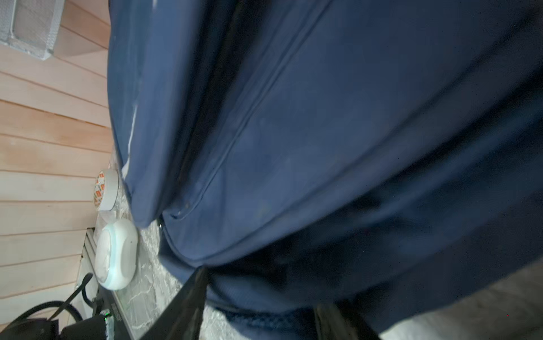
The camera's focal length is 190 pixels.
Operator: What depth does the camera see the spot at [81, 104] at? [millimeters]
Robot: Seen from the camera, the spot at [81, 104] lies at a depth of 482 mm.
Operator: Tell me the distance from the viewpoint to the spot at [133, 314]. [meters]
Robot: Seen from the camera, the spot at [133, 314] lies at a depth of 0.303 m.
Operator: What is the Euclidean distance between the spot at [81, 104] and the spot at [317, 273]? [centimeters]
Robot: The spot at [81, 104] and the spot at [317, 273] sit about 64.8 cm from each other.
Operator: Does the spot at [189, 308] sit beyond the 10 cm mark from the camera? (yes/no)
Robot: no
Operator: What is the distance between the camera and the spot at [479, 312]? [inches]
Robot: Relative to the camera, the spot at [479, 312] sits at a depth of 3.5 in.
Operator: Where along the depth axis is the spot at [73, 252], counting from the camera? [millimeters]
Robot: The camera sees the spot at [73, 252] at a depth of 528 mm.
